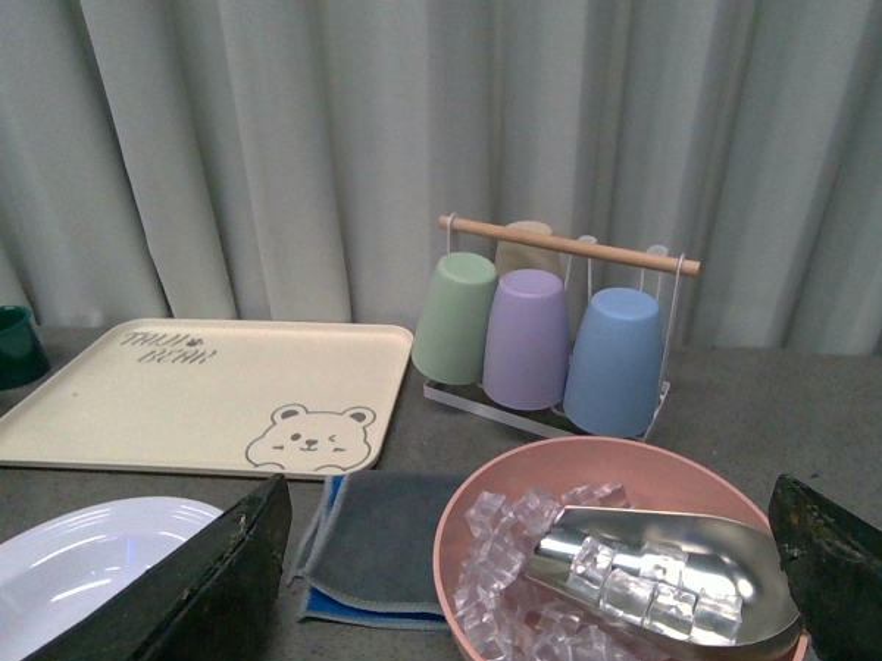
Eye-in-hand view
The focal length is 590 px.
1. Would rotating the camera to the left push the scoop at <732, 557> further from the centre of view?
yes
2. Which side of the frame, left or right, is free of the pink bowl at <662, 481>?
left
